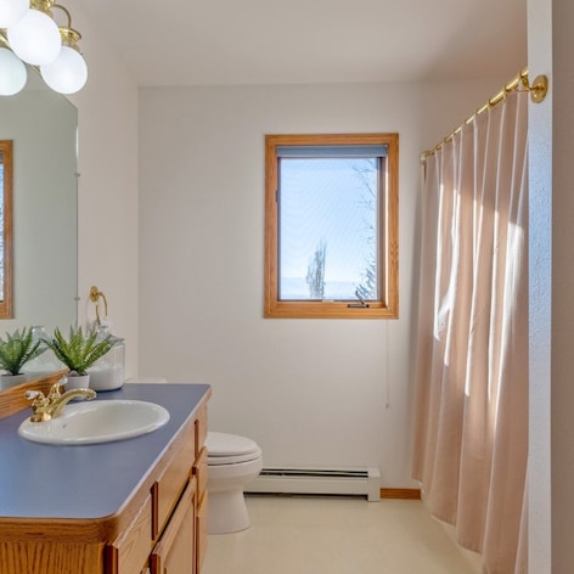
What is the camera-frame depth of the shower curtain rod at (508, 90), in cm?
145.2
